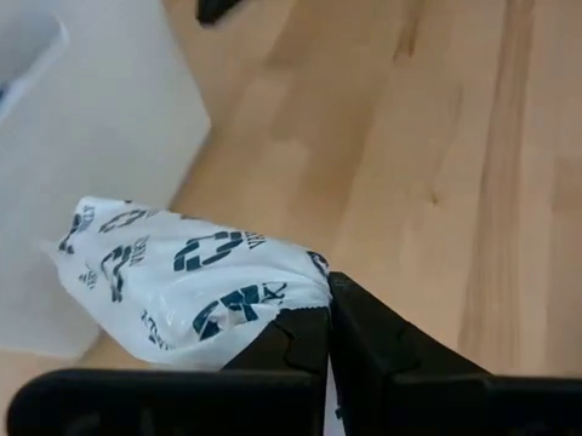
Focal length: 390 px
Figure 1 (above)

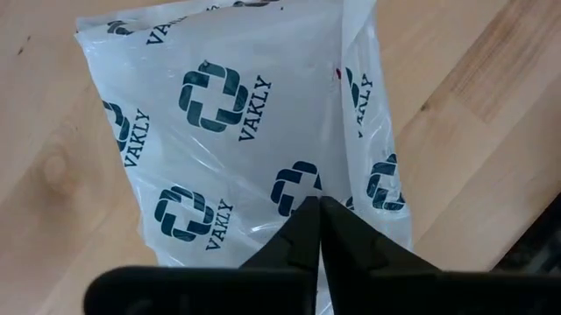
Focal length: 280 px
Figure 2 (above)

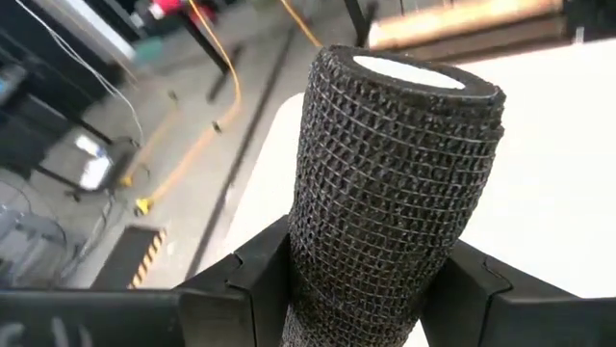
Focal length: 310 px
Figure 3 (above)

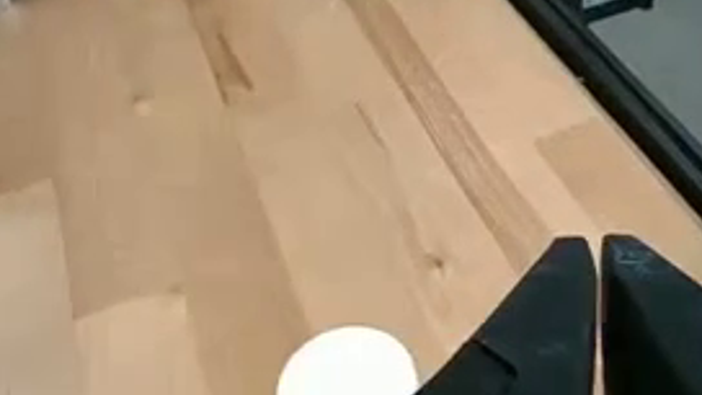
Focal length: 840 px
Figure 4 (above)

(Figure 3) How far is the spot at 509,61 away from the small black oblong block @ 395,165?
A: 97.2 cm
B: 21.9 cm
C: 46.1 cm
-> B
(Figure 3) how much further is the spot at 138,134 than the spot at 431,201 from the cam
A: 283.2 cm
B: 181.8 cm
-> A
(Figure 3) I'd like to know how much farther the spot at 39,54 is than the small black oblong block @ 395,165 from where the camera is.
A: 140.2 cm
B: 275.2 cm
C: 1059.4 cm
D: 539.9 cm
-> B
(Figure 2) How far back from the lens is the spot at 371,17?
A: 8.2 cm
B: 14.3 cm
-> B
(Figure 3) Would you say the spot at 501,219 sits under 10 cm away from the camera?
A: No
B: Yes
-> A
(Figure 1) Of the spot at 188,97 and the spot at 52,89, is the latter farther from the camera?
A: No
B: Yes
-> A
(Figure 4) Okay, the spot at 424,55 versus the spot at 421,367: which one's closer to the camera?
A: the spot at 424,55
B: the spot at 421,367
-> B
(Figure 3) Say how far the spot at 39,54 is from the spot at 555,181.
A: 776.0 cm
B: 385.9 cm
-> B
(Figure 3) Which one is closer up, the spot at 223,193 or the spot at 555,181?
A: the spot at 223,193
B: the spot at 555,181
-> B
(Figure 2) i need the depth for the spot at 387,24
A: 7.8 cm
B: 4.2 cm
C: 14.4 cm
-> C
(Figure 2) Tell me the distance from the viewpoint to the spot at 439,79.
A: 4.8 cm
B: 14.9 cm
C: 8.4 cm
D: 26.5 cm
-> B
